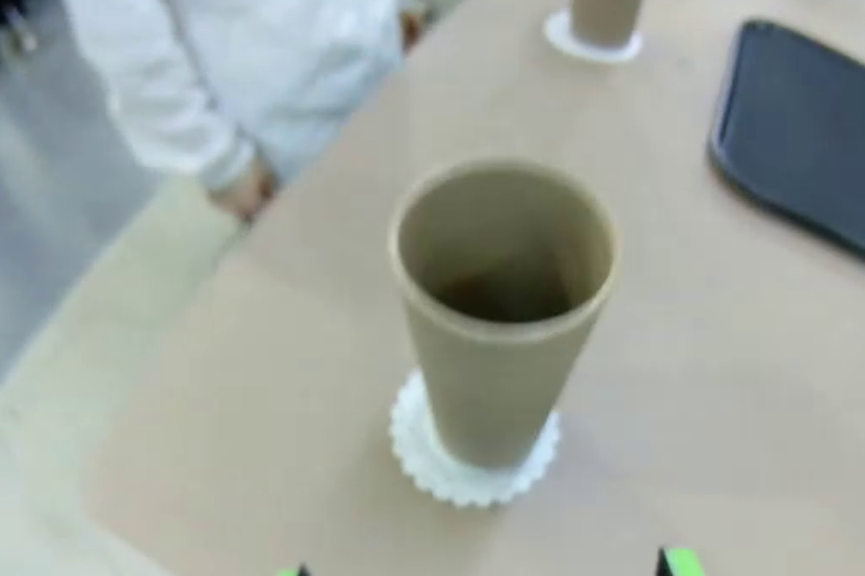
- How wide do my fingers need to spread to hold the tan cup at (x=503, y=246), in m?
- Something like 0.079 meters.
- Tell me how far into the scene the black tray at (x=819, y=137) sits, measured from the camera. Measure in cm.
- Around 48.6 centimeters.
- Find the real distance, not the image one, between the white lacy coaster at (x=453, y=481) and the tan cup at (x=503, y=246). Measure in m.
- Around 0.139 meters, point to point.
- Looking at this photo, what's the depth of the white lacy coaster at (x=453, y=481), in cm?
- The camera is 34.9 centimeters from the white lacy coaster at (x=453, y=481).
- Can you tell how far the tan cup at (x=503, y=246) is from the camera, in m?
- Roughly 0.284 meters from the viewpoint.
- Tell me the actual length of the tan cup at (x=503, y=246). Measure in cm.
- My estimate is 11.8 centimeters.
